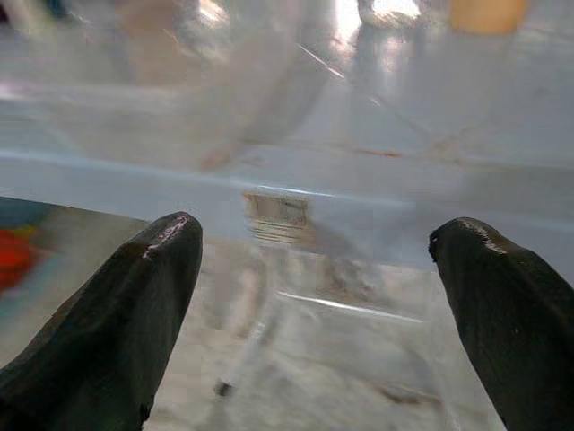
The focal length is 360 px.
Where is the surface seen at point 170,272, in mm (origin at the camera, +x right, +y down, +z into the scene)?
(-25, 13, 79)

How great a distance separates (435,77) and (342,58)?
63 millimetres

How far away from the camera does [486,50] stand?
227mm

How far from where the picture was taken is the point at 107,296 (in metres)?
0.062

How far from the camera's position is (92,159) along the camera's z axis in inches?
7.35

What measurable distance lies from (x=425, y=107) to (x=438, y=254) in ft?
0.362

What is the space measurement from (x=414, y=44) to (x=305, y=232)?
16.4 cm

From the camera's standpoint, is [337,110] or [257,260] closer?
[337,110]

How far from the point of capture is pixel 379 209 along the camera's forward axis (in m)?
0.148

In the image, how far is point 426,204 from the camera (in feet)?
0.456

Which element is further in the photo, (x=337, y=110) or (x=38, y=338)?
(x=337, y=110)

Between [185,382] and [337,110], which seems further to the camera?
[185,382]

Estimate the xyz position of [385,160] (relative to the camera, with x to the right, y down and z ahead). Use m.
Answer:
(0.043, -0.024, 0.160)

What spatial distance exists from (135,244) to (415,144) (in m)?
0.133

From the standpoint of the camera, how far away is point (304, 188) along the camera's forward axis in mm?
154

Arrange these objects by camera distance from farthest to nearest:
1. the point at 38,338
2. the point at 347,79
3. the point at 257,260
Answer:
the point at 257,260
the point at 347,79
the point at 38,338

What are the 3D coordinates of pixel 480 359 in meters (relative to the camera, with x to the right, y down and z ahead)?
(0.042, 0.032, 0.079)

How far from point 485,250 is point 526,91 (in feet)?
0.507

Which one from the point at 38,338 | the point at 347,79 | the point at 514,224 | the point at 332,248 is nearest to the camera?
the point at 38,338

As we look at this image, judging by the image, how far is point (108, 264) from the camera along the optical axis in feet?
0.230

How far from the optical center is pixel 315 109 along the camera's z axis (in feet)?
0.644

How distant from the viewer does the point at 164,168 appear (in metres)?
0.174

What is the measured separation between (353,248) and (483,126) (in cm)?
8.4
